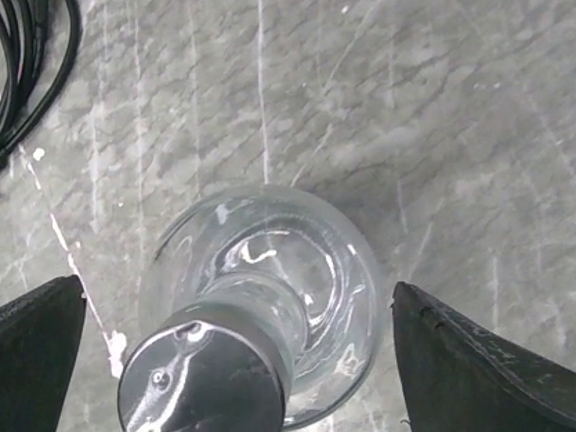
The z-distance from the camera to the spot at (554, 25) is 338 mm.
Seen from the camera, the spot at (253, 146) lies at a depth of 351 mm.
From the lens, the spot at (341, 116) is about 347 mm away.
